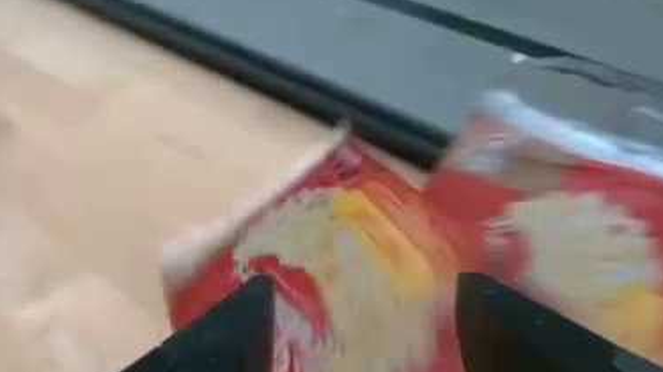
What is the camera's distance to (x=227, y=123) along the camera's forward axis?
378 mm

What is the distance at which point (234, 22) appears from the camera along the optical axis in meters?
1.876

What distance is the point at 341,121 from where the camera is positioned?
362mm

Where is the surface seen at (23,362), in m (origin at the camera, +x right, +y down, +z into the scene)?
(-0.158, 0.090, 0.285)

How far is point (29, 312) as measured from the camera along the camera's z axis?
0.302 metres

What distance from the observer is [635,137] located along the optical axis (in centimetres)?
21.6

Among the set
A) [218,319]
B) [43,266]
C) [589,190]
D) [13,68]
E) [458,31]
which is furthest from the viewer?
[458,31]

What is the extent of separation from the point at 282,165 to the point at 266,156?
0.014 metres

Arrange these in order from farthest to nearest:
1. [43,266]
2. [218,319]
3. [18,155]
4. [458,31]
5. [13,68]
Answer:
[458,31], [13,68], [18,155], [43,266], [218,319]

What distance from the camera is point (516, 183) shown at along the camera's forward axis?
20.3 centimetres

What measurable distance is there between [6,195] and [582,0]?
1.808 meters

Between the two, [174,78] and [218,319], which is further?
[174,78]

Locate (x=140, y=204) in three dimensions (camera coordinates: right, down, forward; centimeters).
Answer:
(-11.5, 1.1, 34.2)

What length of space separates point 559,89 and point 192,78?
26.1cm

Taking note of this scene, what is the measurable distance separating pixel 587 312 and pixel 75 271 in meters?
0.262

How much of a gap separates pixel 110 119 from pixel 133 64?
0.056m

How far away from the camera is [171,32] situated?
1.372ft

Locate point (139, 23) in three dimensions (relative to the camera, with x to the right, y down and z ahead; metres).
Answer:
(-0.147, -0.124, 0.433)

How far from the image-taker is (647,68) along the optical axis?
1577 mm

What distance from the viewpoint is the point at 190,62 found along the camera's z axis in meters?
0.419

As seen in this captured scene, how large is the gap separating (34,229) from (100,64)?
148mm

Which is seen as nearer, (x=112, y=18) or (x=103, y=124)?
(x=103, y=124)

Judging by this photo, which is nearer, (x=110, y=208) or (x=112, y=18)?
(x=110, y=208)
